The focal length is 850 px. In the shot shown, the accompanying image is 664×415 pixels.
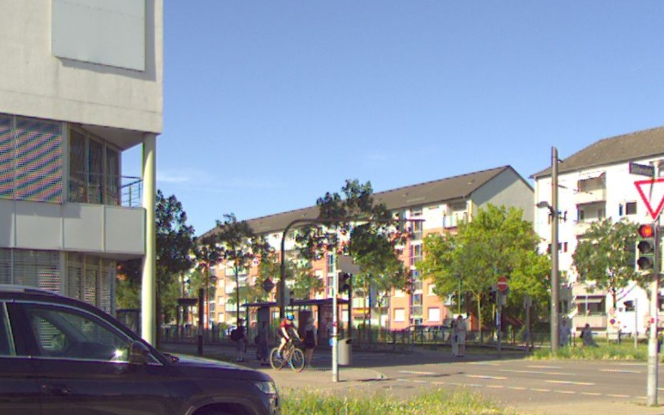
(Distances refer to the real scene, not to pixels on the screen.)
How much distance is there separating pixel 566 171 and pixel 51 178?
194 ft

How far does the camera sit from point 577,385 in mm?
18999

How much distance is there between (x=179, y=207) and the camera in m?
40.2

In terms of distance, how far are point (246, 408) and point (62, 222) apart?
17.8 meters

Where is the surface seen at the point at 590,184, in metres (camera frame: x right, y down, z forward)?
(22.28, -1.71, 76.56)

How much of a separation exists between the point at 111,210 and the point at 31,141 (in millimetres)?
2883

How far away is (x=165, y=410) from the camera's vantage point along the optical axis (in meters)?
6.50

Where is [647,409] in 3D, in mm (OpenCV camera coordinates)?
(5015, 3112, 13673)

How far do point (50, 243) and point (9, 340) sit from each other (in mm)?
18180

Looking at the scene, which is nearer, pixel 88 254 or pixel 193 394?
pixel 193 394

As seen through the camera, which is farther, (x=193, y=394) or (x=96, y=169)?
(x=96, y=169)

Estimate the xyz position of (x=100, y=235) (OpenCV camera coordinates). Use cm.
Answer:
(-671, 76, 2405)

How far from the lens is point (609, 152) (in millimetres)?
76230

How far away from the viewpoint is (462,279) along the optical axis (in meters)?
72.8

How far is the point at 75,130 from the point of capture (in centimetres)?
2670

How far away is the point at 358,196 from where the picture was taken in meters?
46.4

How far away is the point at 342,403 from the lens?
10.9m

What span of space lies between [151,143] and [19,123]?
386 centimetres

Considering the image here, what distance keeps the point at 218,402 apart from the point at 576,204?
7622cm

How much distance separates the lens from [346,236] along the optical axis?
156 feet
